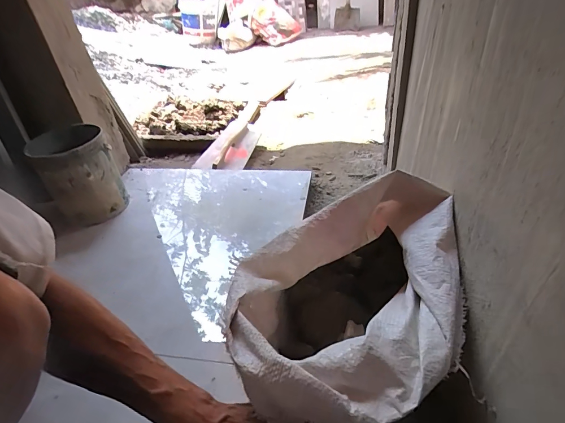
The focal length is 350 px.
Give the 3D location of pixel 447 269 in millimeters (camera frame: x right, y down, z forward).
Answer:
(204, 72, 438)

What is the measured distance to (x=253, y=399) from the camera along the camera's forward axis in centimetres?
35.2

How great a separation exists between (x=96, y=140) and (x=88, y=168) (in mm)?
77

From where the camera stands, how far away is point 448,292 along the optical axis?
0.42m

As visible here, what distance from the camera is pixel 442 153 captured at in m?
0.54

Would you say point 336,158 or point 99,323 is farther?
point 336,158

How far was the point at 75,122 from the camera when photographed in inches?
36.57

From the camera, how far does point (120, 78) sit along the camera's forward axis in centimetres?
230.8

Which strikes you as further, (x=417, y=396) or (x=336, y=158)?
(x=336, y=158)

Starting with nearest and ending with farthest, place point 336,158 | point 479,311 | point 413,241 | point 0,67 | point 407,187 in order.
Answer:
point 479,311
point 413,241
point 407,187
point 0,67
point 336,158

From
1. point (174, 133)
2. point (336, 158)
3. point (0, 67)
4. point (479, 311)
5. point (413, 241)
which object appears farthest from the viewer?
point (174, 133)

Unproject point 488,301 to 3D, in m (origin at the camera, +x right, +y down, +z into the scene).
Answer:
(0.222, 0.097, 0.381)

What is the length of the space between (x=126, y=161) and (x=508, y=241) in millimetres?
1090

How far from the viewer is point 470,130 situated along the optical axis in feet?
1.44

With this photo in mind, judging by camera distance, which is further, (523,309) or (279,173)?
(279,173)

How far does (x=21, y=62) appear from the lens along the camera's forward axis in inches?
33.34

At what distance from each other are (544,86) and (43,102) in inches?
40.62

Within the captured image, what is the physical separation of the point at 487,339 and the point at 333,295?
0.22 metres

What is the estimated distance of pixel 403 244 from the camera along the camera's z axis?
497 millimetres

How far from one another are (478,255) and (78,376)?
442mm

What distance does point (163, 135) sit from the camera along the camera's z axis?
1.40 metres

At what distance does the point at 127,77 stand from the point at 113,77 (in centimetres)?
8.9

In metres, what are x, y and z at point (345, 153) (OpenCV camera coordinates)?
(0.225, -0.207, 1.266)
